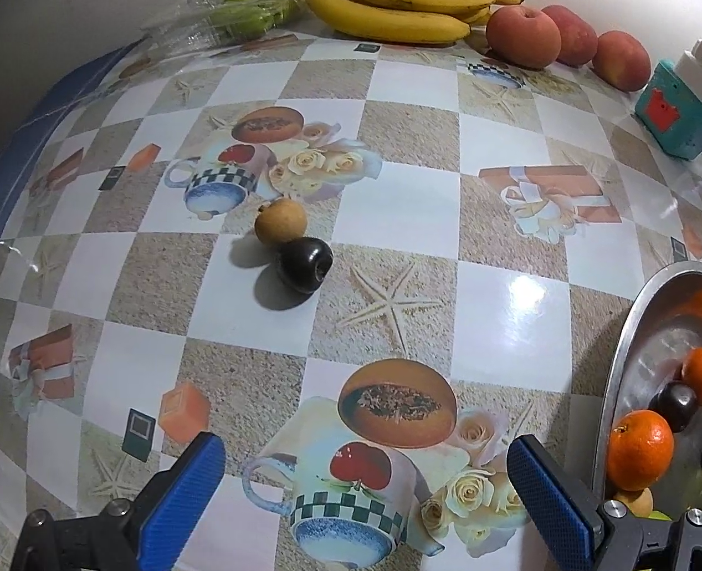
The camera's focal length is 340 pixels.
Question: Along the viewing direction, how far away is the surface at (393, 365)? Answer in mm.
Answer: 151 mm, roughly.

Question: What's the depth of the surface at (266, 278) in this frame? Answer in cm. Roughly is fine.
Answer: About 17 cm.

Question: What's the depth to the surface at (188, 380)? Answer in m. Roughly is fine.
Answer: 0.15 m from the camera.

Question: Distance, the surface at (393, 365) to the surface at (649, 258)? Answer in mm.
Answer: It's about 196 mm.

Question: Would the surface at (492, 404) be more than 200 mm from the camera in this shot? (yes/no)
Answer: no

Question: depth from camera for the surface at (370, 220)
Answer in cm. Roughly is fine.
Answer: Estimated at 18 cm.

